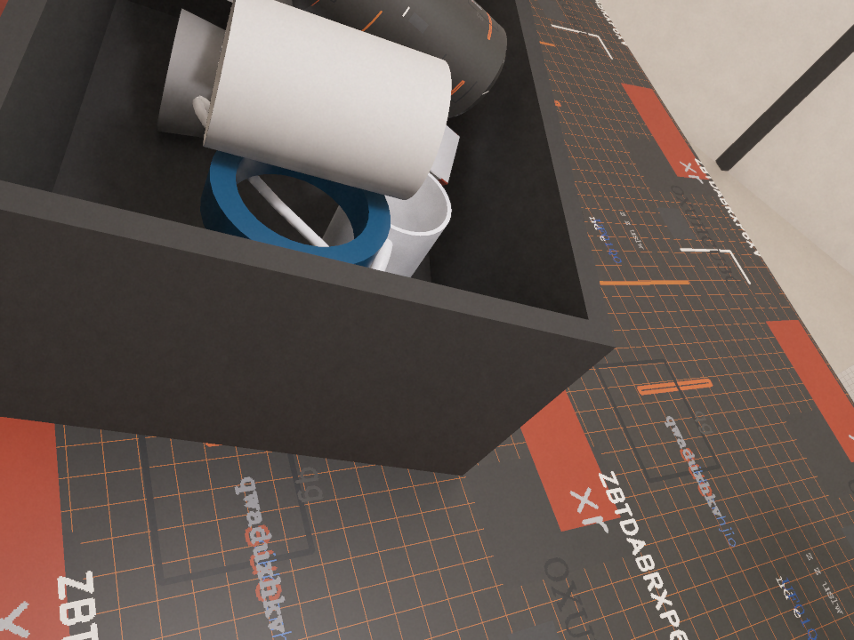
Tell me the distance from the camera to the mug at (326, 100).
(A) 16 centimeters (B) 35 centimeters
B
In terms of distance to the camera, which is greater: the surface at (721, 76) or the surface at (289, 186)?
(A) the surface at (721, 76) (B) the surface at (289, 186)
A
distance from camera to the surface at (846, 121)?
(A) 207 centimeters (B) 121 centimeters (C) 41 centimeters (D) 71 centimeters
A
